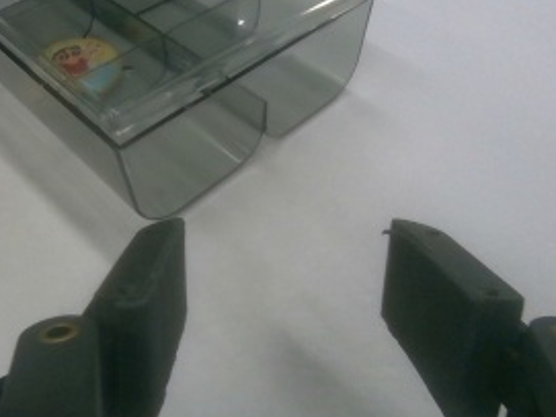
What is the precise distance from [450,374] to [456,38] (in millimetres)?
215

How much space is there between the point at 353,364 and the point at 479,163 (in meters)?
0.104

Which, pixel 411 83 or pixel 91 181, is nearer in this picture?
pixel 91 181

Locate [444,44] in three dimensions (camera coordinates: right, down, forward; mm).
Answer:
(86, -86, 242)

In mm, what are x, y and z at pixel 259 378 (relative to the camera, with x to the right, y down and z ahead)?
(-6, 52, 134)

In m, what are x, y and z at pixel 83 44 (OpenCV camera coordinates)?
(-0.094, -0.080, 0.211)

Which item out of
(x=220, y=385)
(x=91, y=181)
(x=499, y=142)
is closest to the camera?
(x=220, y=385)

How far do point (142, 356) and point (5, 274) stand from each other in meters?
0.109

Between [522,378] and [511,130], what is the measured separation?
0.531 ft

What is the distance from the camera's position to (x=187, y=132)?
141mm

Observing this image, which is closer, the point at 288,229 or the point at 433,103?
the point at 288,229

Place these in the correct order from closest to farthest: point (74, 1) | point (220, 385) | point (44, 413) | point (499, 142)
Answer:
point (44, 413), point (220, 385), point (499, 142), point (74, 1)

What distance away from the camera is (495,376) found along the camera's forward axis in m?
0.074

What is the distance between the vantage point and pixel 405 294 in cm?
9.2

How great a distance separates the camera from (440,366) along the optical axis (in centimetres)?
8.1

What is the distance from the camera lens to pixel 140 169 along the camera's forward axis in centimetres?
13.4

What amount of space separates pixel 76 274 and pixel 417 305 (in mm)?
115

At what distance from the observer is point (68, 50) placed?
0.680 feet

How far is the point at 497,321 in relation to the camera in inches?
2.81

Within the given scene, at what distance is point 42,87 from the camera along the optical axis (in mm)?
139

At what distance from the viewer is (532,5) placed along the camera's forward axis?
0.879 feet

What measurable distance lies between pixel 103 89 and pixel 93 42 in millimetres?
35

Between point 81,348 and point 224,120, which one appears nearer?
point 81,348
